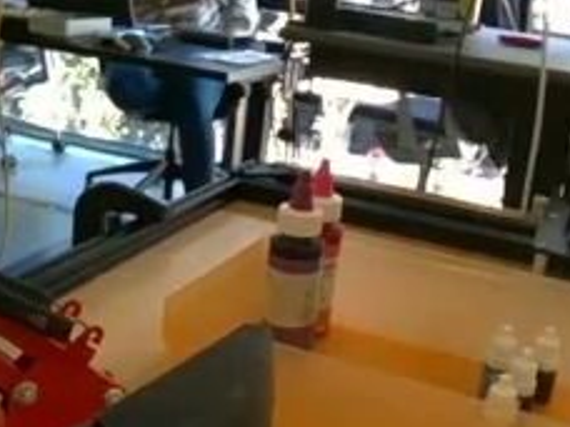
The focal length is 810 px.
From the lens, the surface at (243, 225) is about 0.765 meters away.
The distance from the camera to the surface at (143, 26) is 2.433 meters.
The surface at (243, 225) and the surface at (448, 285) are 0.264 meters apart.
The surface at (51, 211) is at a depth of 3.192 meters.
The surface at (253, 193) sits 0.843 meters from the camera.
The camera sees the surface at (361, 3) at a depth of 1.236 meters.
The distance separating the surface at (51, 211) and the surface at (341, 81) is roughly 2.245 meters.
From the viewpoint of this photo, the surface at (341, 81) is 1.177 meters away.
